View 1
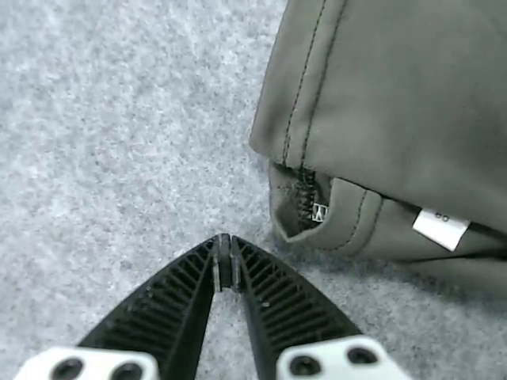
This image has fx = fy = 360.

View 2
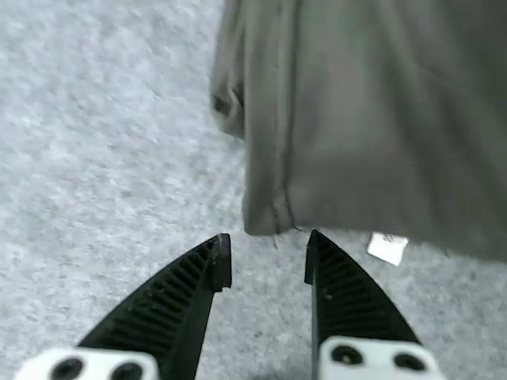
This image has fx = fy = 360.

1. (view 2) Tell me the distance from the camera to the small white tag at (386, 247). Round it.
Maybe 0.17 m.
